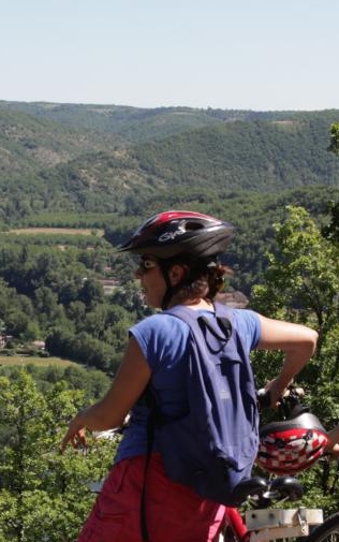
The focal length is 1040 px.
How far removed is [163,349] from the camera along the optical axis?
2.46 metres

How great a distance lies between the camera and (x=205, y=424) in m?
2.47

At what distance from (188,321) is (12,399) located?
1761cm

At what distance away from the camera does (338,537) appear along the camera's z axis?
3260mm

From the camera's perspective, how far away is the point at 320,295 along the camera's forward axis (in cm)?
1777

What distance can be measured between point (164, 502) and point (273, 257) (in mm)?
16166

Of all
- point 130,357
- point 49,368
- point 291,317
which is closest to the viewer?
point 130,357

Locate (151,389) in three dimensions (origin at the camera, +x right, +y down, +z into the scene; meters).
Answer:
(-0.04, 0.29, 2.53)

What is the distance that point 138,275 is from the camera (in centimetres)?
263

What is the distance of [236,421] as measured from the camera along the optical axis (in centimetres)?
255

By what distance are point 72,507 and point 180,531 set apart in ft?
56.2

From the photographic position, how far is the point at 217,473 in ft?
8.11

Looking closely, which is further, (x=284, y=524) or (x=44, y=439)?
(x=44, y=439)

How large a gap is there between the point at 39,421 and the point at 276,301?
5.18 metres

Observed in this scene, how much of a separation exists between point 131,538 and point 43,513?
1625cm

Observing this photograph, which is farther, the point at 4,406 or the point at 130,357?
the point at 4,406

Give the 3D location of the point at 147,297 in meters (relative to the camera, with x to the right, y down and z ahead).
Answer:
(-0.06, 0.07, 2.70)

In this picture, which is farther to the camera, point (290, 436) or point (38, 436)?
point (38, 436)

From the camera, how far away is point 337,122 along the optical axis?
57.8 ft

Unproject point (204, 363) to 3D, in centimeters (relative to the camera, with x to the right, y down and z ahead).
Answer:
(8, 22, 248)

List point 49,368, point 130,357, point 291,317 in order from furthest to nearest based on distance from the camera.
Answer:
point 49,368
point 291,317
point 130,357

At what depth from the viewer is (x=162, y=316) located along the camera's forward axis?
2.51m

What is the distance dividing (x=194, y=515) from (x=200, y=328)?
482 millimetres
